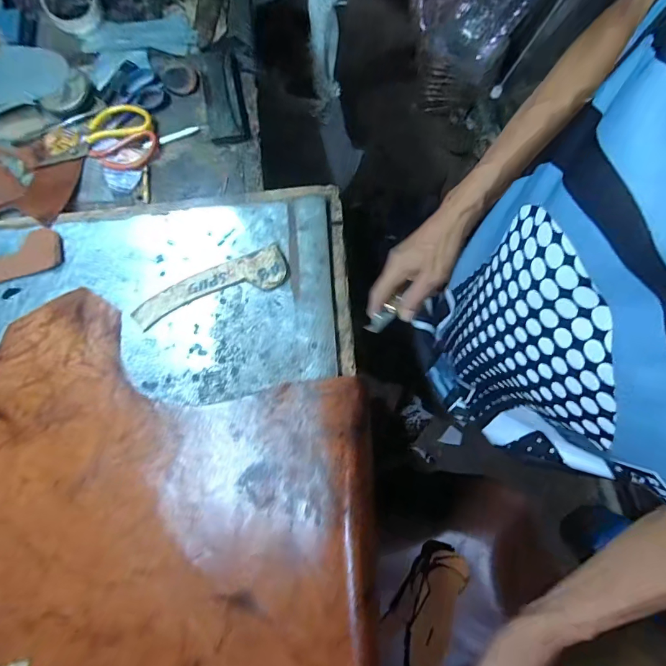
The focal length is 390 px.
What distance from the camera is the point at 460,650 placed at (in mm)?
734

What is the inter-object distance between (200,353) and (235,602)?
302 millimetres

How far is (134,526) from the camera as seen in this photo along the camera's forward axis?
0.469 m

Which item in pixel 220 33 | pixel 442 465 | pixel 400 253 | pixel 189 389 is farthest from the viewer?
pixel 442 465

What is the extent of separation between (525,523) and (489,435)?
106.0 cm

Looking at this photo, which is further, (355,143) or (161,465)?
(355,143)

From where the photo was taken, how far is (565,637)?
37.7cm

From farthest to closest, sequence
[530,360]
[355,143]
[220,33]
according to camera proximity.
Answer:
[355,143]
[220,33]
[530,360]

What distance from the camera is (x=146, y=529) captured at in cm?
46.8

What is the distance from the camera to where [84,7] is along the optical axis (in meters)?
0.651

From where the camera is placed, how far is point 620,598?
38.0 centimetres

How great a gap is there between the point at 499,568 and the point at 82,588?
45.83 inches

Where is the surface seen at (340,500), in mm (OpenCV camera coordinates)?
(9, 201, 466)

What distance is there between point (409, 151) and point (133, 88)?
1207 mm

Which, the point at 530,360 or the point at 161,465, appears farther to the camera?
the point at 161,465

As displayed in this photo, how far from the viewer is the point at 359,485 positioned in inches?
18.64

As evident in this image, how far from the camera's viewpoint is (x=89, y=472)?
48.3 cm

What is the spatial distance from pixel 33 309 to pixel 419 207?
140.1 cm

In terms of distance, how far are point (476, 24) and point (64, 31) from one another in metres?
1.255

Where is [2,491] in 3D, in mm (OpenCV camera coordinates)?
(-412, 198, 484)

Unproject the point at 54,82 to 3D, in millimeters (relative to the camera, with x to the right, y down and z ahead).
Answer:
(-421, -378, 586)

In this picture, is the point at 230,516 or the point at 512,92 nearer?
the point at 230,516

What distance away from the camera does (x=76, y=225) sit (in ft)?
1.788
